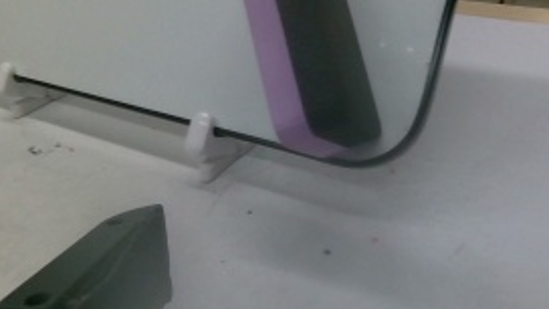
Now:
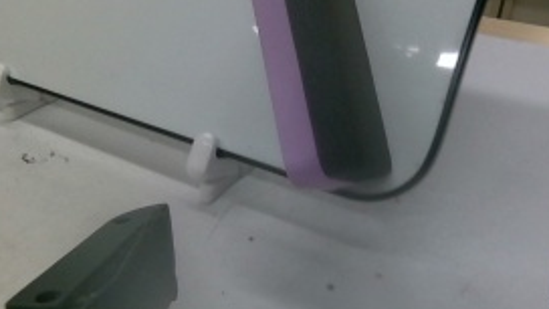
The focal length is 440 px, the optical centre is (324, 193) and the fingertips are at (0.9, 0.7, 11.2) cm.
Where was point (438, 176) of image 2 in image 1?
[431, 146]
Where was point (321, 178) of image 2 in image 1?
[310, 139]
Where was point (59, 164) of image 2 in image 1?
[65, 154]
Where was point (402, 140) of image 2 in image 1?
[390, 105]
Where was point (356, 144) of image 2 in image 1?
[342, 104]
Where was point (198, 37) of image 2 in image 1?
[192, 22]
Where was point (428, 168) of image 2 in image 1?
[418, 132]
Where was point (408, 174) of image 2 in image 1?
[398, 138]
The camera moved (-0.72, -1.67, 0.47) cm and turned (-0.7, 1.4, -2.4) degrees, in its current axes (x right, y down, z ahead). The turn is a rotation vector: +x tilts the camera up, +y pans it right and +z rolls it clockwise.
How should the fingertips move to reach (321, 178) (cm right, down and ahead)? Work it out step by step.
In image 1: (310, 139)
Lens distortion: small
Without the rotation = (310, 139) rotated by (0.7, -1.4, 2.4) degrees = (302, 133)
Parallax in y = 133 - 178 = -45 px
Pixels from centre = 133 - 193 = -60 px
Depth = (focal length × move down - pixels from centre × move ahead) / parallax = (440 × (-1.67) - (-60) × 0.47) / (-45) = (-734.8 - (-28.2)) / (-45) = -706.6 / (-45) = 15.7 cm
Right of the camera = (x - centre x) × depth / focal length = (321 - 324) × 15.7 / 440 = -0.1 cm
Down from the camera = (y - centre y) × depth / focal length = (178 - 193) × 15.7 / 440 = -0.5 cm
From the fingertips = (right, down, depth) - fingertips = (-0.1, -0.5, 15.7) - (0.9, 0.7, 11.2) = (-1.0, -1.2, 4.5) cm
Is that point where the fingertips would close? no
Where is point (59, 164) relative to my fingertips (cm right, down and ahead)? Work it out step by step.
In image 1: (65, 154)
Lens distortion: small
Without the rotation = (65, 154) rotated by (0.7, -1.4, 2.4) degrees = (52, 137)
Parallax in y = 137 - 164 = -27 px
Pixels from centre = 137 - 193 = -56 px
Depth = (focal length × move down - pixels from centre × move ahead) / parallax = (440 × (-1.67) - (-56) × 0.47) / (-27) = (-734.8 - (-26.32)) / (-27) = -708.48 / (-27) = 26.2 cm
Right of the camera = (x - centre x) × depth / focal length = (59 - 324) × 26.2 / 440 = -15.8 cm
Down from the camera = (y - centre y) × depth / focal length = (164 - 193) × 26.2 / 440 = -1.7 cm
From the fingertips = (right, down, depth) - fingertips = (-15.8, -1.7, 26.2) - (0.9, 0.7, 11.2) = (-16.7, -2.4, 15.0) cm
Is that point where the fingertips would close? no
